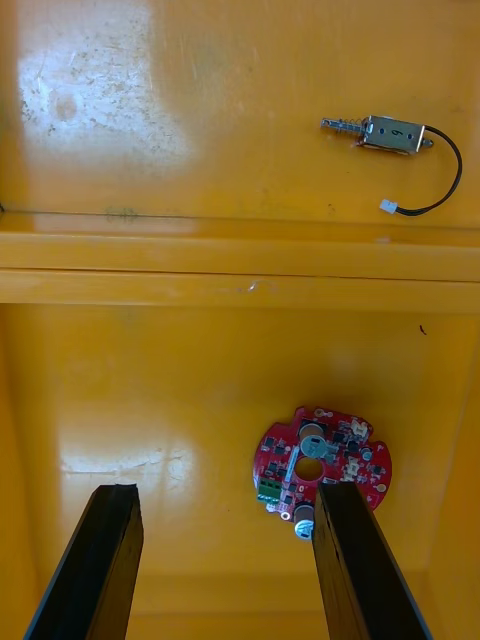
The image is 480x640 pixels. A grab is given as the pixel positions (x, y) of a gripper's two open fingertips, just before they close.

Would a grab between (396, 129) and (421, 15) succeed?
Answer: No

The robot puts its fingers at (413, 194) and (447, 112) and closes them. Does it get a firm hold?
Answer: No

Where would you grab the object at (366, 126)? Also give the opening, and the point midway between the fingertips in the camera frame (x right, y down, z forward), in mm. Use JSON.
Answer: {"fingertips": [[358, 168], [375, 97]], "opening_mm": 37, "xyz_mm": [74, -96, 212]}

